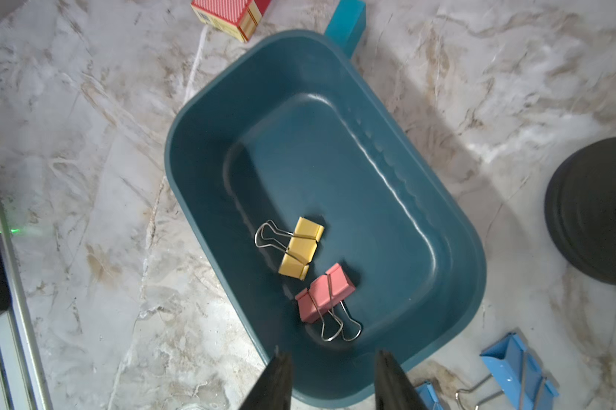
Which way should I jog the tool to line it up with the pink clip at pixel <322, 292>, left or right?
Left.

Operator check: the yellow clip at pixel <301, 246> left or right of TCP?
Left.

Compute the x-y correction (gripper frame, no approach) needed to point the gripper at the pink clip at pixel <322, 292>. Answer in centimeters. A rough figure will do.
1 cm to the left, then 6 cm down.

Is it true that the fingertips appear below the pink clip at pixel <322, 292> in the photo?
Yes.

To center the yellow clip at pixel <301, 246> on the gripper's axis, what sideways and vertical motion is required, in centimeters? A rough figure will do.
3 cm to the left, then 3 cm down.

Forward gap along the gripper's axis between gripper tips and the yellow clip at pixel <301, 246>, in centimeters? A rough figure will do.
13 cm.

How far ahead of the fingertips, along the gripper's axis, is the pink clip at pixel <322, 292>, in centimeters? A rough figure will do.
11 cm.

